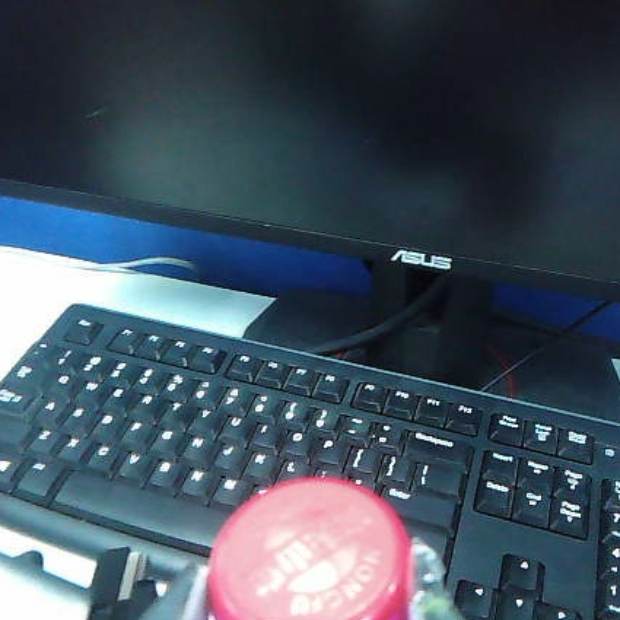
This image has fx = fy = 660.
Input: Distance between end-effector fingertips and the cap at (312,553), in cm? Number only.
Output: 0.3
